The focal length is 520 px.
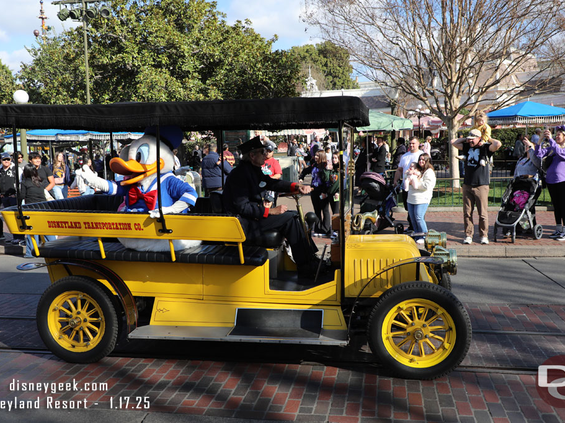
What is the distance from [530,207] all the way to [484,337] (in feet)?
16.3

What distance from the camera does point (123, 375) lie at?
418cm

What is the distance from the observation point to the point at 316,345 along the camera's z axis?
4768mm

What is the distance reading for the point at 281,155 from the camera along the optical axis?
2594 centimetres

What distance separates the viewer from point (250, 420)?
341 cm

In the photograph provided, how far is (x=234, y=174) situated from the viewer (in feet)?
14.9

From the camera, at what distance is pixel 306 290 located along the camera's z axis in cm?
424

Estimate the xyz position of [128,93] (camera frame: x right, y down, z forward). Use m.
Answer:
(-5.63, -4.32, 18.76)

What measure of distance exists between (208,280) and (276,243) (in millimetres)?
656

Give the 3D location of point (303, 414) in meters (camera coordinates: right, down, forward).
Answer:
(0.14, 1.37, 3.49)

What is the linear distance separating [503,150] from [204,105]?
71.3 feet

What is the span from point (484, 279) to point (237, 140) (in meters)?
5.32

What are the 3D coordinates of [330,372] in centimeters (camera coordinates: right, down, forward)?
(38, 130, 415)

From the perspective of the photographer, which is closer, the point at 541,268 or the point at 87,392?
the point at 87,392

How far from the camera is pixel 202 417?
11.4 feet

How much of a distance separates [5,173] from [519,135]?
2002 centimetres

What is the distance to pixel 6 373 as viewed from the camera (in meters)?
4.24

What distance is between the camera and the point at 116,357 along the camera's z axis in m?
4.54

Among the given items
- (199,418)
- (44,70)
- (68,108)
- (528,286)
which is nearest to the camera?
(199,418)

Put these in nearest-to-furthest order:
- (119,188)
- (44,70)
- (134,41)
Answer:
(119,188)
(134,41)
(44,70)

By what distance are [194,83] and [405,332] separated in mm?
16328

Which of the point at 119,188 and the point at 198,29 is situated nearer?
the point at 119,188
